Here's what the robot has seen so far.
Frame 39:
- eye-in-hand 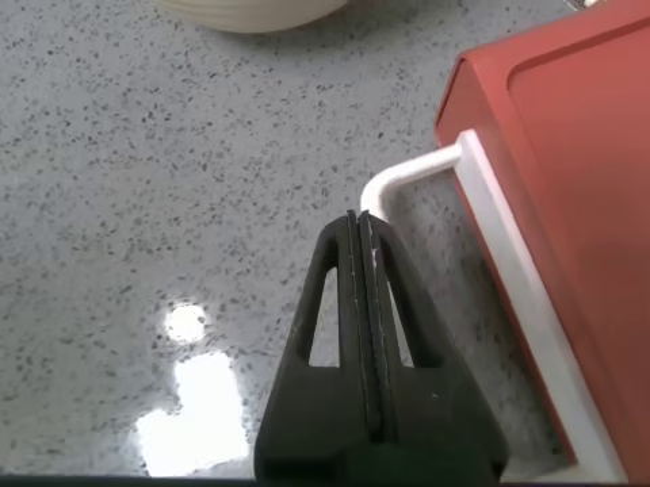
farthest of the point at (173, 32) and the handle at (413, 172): the point at (173, 32)
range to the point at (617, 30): 6.3 inches
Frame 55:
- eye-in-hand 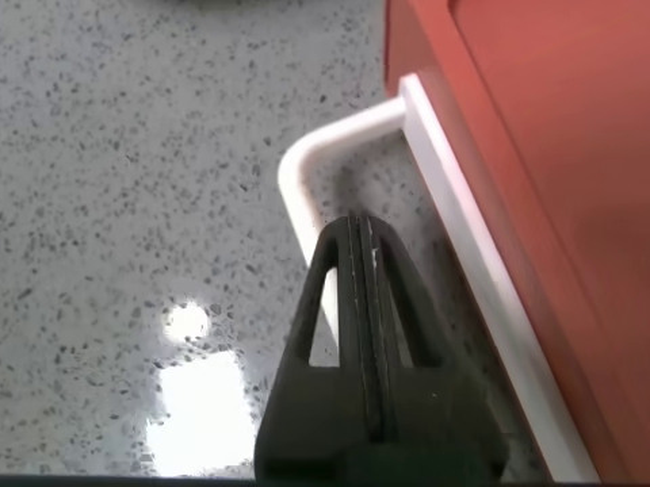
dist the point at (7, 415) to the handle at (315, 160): 7.2 inches
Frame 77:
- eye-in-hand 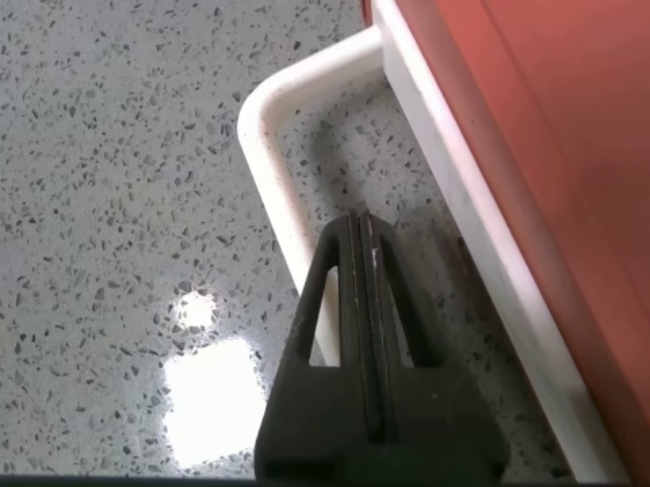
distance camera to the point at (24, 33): 7.9 inches
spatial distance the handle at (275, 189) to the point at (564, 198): 3.2 inches
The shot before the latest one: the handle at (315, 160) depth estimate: 6.2 inches
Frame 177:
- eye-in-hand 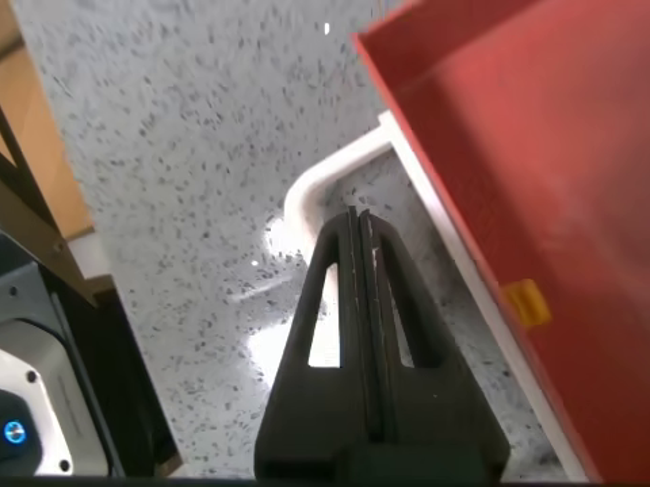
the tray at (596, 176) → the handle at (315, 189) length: 4.5 inches
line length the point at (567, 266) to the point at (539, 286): 0.5 inches
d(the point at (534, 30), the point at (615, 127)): 2.0 inches
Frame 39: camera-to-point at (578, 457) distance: 7.1 inches
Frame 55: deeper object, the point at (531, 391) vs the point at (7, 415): the point at (7, 415)
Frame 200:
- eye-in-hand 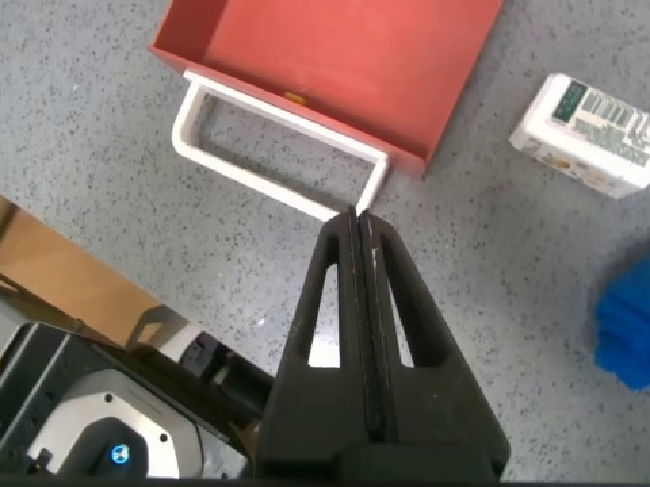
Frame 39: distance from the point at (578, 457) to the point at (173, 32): 12.3 inches
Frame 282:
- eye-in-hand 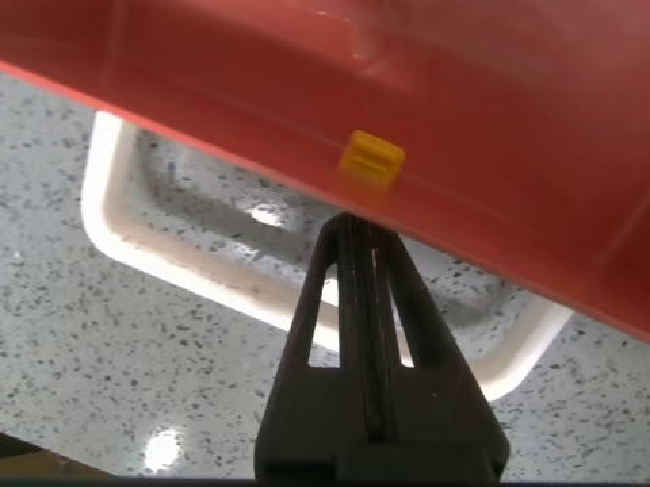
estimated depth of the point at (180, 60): 5.9 inches
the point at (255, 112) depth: 6.1 inches
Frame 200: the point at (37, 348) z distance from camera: 15.4 inches
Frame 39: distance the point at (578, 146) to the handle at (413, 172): 2.6 inches
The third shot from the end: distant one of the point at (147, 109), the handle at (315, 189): the point at (147, 109)
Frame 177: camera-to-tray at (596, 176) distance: 6.9 inches
